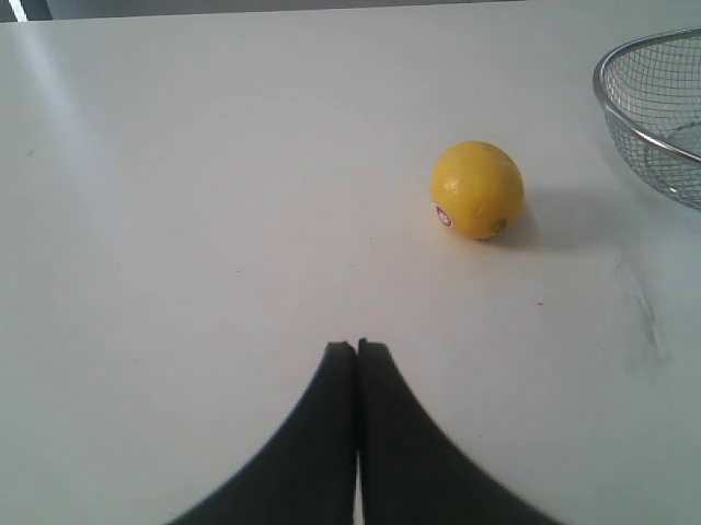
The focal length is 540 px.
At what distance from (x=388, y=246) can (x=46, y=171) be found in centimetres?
27.1

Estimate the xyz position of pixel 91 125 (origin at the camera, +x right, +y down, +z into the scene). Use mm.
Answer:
(-220, -97, 466)

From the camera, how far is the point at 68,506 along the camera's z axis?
0.730ft

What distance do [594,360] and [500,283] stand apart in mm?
65

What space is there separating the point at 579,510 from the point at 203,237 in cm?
25.4

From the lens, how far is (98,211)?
374mm

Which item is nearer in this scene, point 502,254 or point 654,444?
point 654,444

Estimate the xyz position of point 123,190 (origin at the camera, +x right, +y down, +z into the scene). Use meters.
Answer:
(-0.163, -0.034, 0.392)

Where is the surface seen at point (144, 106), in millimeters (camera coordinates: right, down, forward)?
(-185, -119, 491)

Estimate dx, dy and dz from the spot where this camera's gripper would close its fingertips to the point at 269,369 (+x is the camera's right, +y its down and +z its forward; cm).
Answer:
(-4.1, 3.4, 15.3)

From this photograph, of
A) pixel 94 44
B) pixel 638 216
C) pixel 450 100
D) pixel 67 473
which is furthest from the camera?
pixel 94 44

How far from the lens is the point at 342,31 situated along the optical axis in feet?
2.052

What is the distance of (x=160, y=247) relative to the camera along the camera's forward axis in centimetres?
34.4

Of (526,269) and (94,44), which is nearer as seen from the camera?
(526,269)

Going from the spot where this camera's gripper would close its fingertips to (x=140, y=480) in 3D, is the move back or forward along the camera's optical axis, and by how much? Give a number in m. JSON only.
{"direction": "forward", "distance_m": 0.111}

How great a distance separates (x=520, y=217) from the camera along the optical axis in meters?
0.362

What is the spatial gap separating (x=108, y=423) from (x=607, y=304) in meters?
0.264

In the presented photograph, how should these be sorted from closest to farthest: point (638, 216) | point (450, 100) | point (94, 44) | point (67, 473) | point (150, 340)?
point (67, 473)
point (150, 340)
point (638, 216)
point (450, 100)
point (94, 44)

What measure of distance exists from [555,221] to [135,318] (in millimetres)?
267

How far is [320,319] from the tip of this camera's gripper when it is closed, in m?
0.177

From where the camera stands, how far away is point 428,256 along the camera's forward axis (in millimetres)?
334

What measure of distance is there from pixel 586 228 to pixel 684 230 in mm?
61

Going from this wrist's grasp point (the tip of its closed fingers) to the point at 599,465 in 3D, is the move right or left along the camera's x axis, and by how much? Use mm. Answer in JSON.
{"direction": "right", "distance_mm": 106}

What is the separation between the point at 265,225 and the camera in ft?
1.176

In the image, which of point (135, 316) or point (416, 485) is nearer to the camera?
point (416, 485)

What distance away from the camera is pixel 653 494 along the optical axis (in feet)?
0.732

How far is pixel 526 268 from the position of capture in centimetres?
32.5
